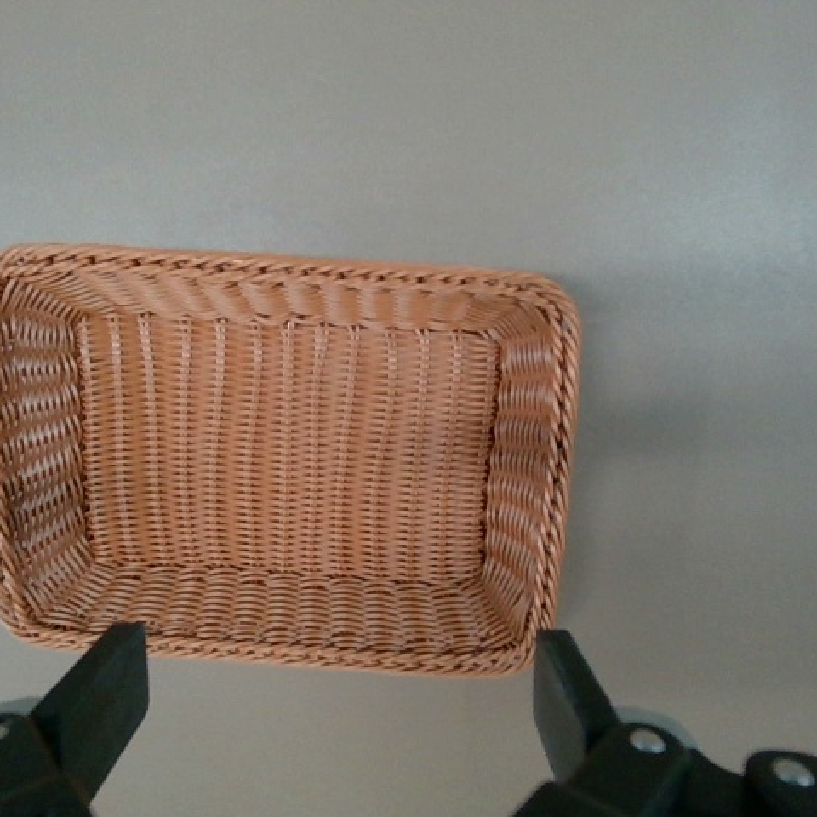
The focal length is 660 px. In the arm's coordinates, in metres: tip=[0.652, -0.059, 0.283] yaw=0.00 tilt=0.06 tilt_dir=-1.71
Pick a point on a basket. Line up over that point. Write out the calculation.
Basket: pixel (266, 458)
Going straight down, the gripper lands at: (371, 449)
Offset right in the image ≈ -0.070 m
Offset up in the image ≈ -0.005 m
Image right, in the arm's axes = (cos(yaw), sin(yaw)) = (cos(0.00), sin(0.00)) = (1.000, 0.000)
Image up, in the arm's axes = (-sin(yaw), cos(yaw)) = (0.000, 1.000)
Move = offset right * image right + offset up * image up = -0.070 * (1.000, 0.000) + (-0.005) * (0.000, 1.000) = (-0.070, -0.005) m
New position = tip + move = (0.652, -0.059) + (-0.070, -0.005) = (0.582, -0.064) m
Length of the move = sqrt((-0.070)^2 + (-0.005)^2) = 0.070 m
Already lined up (within 0.02 m)? 0.070 >= 0.02, so no
